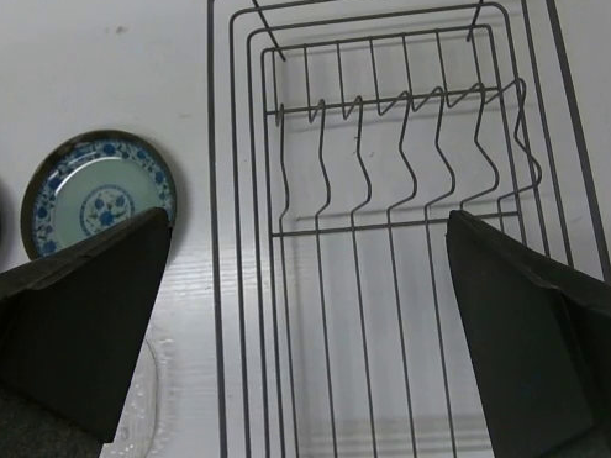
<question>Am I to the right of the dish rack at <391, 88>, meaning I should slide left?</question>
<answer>no</answer>
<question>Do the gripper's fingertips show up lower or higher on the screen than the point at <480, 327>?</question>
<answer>higher</answer>
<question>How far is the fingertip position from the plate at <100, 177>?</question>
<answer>0.377 m</answer>
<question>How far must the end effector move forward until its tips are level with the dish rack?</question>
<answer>0.260 m</answer>
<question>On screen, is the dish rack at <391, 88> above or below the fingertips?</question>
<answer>above</answer>
